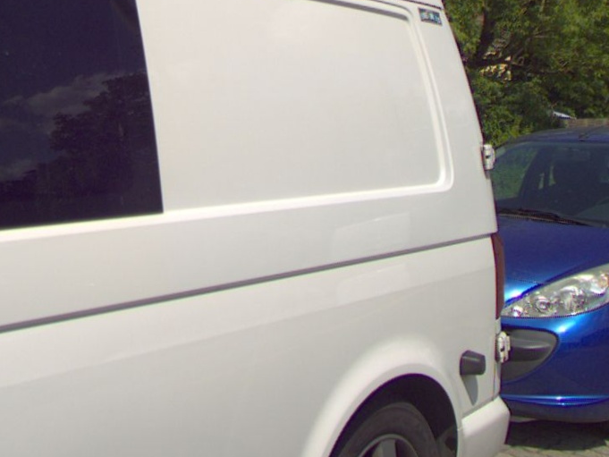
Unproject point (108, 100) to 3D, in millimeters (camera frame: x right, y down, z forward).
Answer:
(-433, -270, 1920)

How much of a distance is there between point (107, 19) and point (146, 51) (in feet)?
0.38

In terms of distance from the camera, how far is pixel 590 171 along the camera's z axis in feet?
23.7

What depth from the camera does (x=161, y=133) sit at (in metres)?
1.94

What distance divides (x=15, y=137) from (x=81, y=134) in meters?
0.17

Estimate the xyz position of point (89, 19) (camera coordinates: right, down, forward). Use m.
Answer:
(-0.48, -0.45, 1.91)

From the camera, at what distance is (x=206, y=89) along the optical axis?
6.87ft

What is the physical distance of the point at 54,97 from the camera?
5.78 ft

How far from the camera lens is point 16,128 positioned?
1651 mm

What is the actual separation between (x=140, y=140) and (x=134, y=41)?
23 cm

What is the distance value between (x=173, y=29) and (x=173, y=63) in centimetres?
9

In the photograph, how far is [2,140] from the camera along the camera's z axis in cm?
165

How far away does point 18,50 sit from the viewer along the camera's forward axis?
175 cm

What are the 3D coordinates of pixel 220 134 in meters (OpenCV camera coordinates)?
(-0.20, -0.21, 2.05)

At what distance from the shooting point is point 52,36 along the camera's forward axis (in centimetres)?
184

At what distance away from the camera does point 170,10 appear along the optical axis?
1994 millimetres
